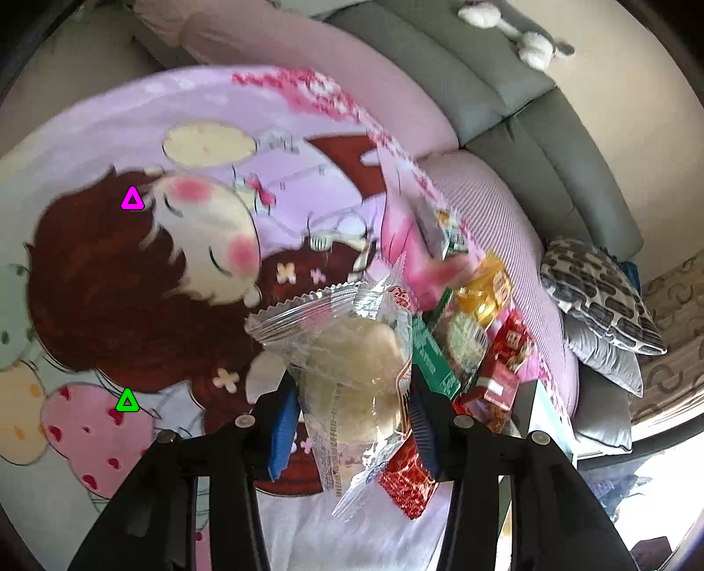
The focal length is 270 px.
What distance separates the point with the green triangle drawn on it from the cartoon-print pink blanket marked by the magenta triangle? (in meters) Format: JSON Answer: {"result_m": 0.113}
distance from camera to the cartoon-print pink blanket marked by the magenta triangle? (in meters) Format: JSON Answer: {"result_m": 0.110}
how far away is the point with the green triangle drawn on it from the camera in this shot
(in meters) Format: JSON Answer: {"result_m": 0.090}
